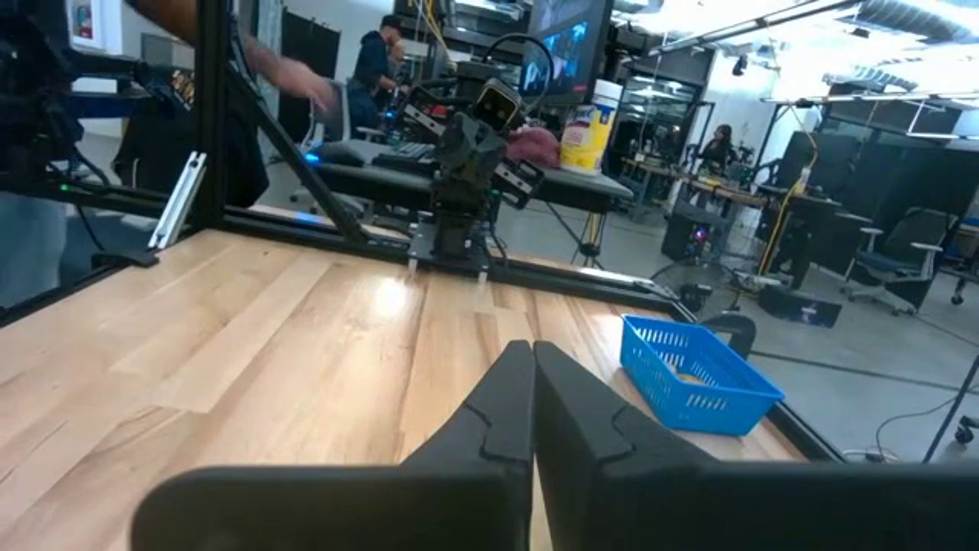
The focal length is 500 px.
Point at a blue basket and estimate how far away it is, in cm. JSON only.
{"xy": [722, 406], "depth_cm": 46.0}
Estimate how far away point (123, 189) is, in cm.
75.1
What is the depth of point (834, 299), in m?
4.963
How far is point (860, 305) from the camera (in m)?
5.060
